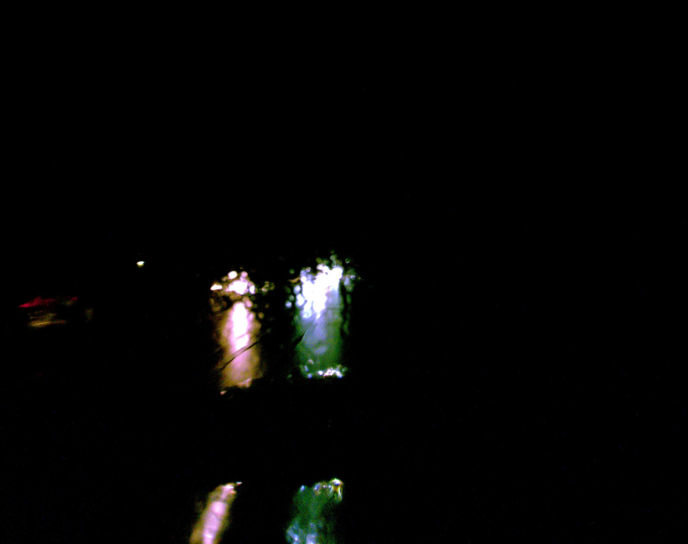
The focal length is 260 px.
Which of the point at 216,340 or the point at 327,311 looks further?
the point at 327,311

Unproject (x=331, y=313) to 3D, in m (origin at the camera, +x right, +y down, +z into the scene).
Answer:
(-0.67, 1.66, 9.99)

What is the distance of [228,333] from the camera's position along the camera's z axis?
22.2 ft

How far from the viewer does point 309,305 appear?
13.1 m

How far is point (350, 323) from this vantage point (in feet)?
26.2

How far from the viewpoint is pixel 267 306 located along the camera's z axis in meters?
11.8

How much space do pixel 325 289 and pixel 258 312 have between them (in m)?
15.0

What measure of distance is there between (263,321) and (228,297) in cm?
803

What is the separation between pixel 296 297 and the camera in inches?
678

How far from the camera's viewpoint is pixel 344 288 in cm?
2802

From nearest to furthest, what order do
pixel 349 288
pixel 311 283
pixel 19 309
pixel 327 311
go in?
pixel 19 309
pixel 327 311
pixel 349 288
pixel 311 283

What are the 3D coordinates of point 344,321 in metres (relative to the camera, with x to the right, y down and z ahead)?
(-0.15, 1.62, 8.28)

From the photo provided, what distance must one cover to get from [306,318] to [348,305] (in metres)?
3.88

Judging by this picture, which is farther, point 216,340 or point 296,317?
point 296,317

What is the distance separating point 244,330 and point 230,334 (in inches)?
20.7

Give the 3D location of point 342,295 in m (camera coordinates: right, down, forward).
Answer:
(-0.42, 1.73, 17.81)

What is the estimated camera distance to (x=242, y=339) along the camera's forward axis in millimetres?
6332

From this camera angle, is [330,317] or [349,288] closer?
[330,317]

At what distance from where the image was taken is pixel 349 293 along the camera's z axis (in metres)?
19.7

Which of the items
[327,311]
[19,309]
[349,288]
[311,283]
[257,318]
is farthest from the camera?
[311,283]

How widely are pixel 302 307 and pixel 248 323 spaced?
4.05 meters

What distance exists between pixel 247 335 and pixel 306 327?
1.62m

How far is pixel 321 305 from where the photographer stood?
12.7 meters
